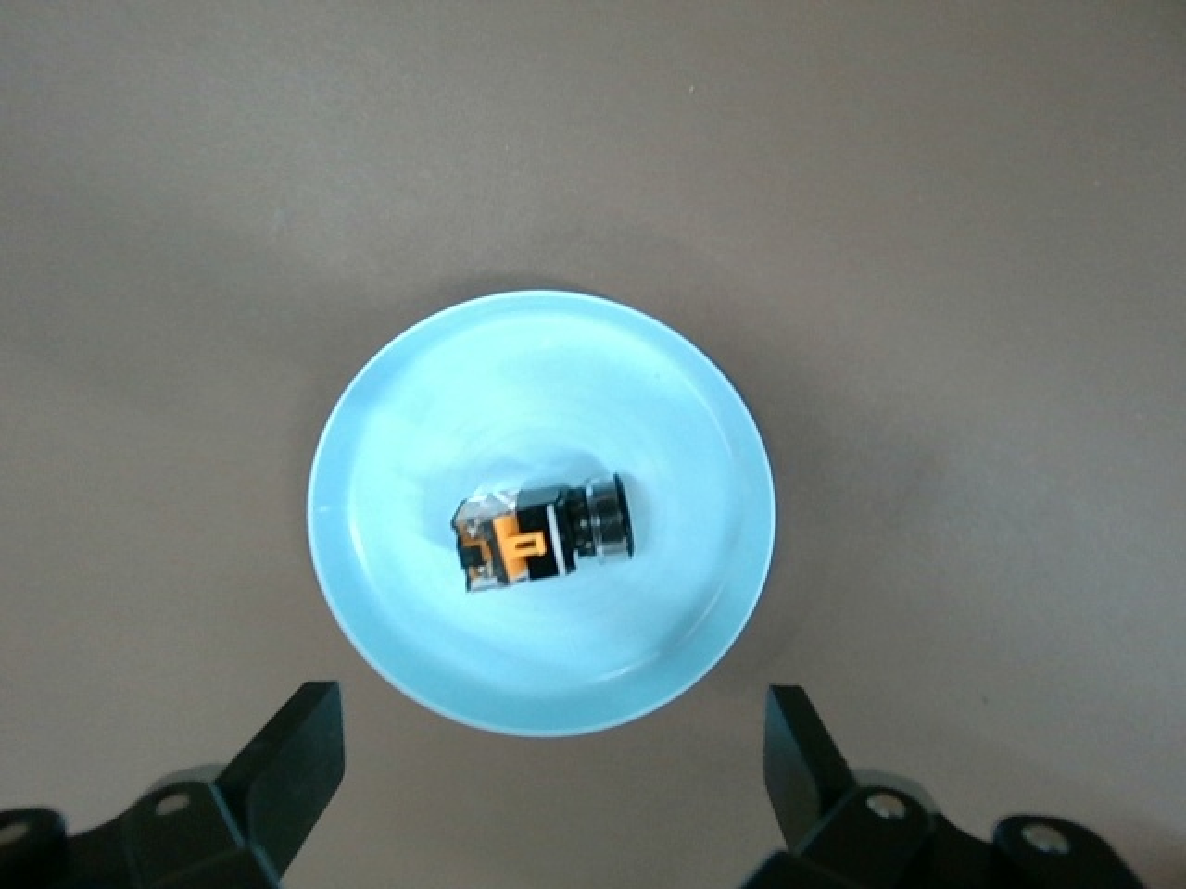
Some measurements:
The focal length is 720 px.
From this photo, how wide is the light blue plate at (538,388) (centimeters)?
18.5 cm

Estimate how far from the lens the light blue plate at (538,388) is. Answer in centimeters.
29.0 cm

